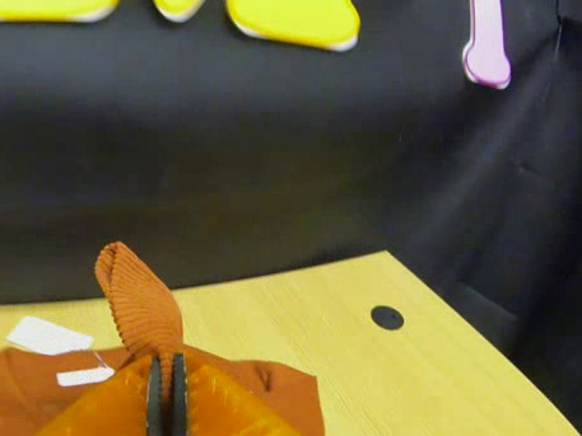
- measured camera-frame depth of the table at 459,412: 43.6cm.
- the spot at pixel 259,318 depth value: 48.2cm.
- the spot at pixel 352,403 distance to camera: 40.8cm.
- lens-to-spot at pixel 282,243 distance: 51.4cm.
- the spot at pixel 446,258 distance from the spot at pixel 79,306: 70.5cm.
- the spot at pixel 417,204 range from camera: 63.4cm.
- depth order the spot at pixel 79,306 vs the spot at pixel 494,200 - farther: The spot at pixel 494,200.
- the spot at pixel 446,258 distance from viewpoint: 82.2cm.
